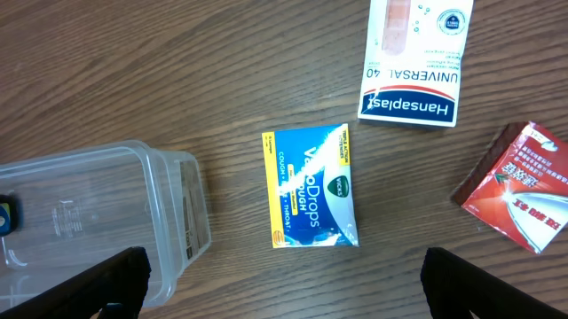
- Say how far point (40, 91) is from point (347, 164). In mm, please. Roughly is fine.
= 390
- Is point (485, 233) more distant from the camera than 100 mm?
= Yes
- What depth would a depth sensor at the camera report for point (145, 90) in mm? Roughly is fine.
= 331
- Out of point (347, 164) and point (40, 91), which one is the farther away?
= point (40, 91)
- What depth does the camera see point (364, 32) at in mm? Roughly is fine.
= 281
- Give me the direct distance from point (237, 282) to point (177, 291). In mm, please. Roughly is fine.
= 75
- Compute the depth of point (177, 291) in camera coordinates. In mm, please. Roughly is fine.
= 332
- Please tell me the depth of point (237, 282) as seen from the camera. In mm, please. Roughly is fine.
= 317
